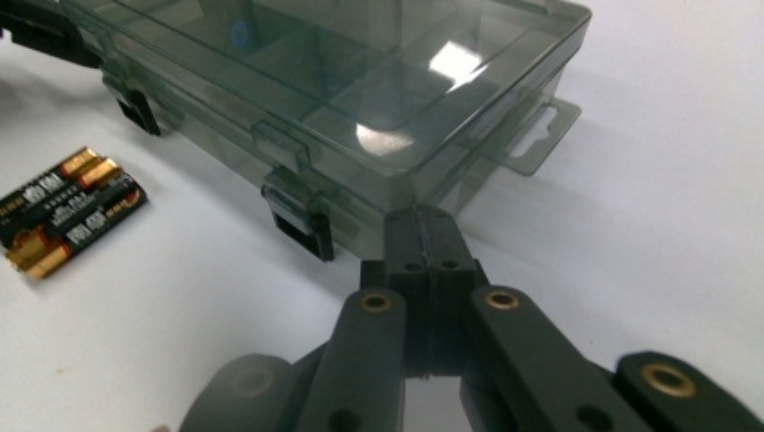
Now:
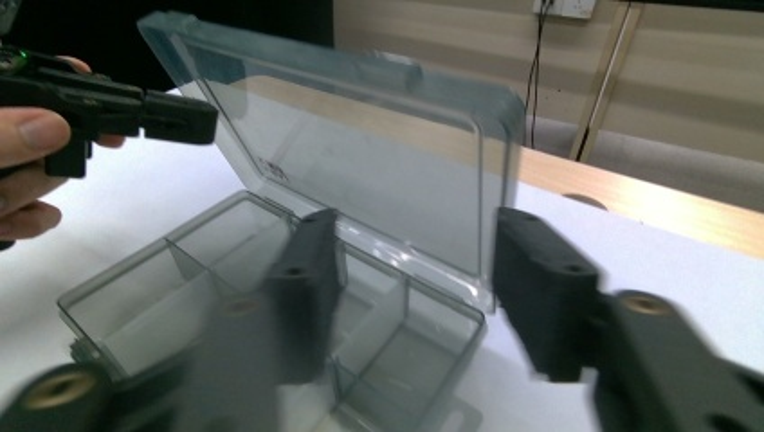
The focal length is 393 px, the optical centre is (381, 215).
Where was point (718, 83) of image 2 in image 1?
out of view
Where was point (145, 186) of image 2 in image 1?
out of view
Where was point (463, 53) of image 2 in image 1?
out of view
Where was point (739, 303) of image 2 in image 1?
out of view
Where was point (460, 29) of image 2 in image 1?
out of view
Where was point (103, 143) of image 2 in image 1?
out of view
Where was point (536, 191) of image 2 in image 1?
out of view
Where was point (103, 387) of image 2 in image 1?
on the gripper
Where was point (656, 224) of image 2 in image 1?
out of view
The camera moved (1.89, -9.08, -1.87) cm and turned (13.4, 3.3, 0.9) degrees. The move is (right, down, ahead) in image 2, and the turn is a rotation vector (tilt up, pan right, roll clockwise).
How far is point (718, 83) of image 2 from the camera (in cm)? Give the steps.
Match in image 1: out of view, so can't triangulate
Estimated depth: about 114.1 cm
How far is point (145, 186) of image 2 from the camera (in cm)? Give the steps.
Match in image 1: out of view, so can't triangulate
Estimated depth: about 37.0 cm
